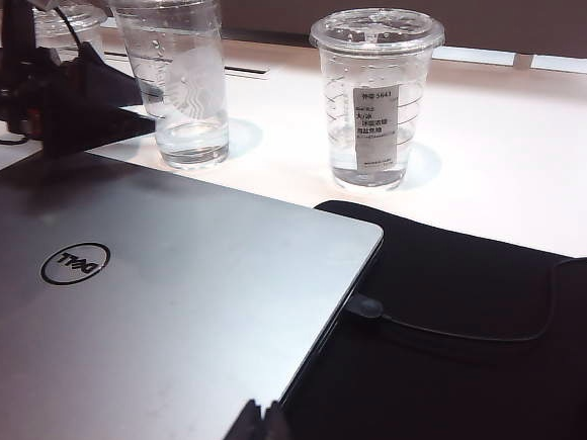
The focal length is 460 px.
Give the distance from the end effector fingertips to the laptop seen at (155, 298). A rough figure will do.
~7 in

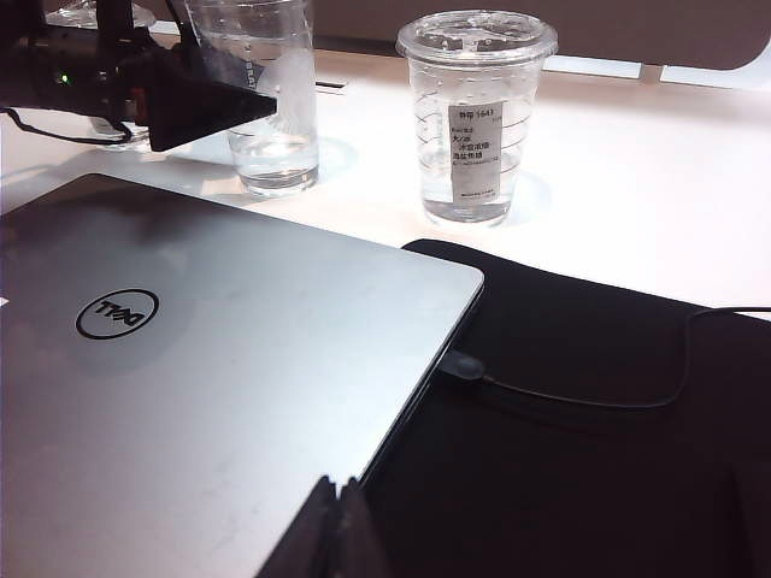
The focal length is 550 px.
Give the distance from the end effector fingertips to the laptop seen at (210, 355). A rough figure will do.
~7 in

